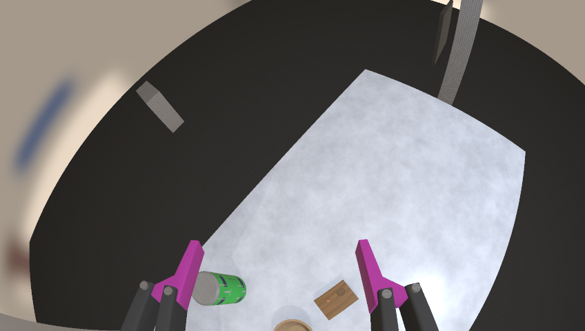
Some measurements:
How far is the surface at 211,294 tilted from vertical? 89°
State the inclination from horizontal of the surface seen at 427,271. 0°
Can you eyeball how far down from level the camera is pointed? 57°
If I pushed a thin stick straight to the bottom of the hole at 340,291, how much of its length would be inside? 1 cm
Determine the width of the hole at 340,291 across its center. 2 cm
